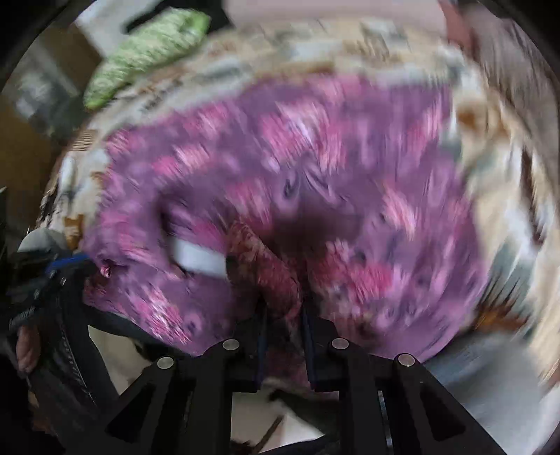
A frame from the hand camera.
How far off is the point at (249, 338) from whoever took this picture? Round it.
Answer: 8 centimeters
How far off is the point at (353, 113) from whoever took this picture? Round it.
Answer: 14 centimeters
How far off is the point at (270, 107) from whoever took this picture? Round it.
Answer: 17 centimeters
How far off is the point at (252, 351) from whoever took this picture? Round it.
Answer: 8 centimeters
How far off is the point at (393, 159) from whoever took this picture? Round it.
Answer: 13 centimeters
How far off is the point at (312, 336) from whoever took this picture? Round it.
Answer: 8 centimeters
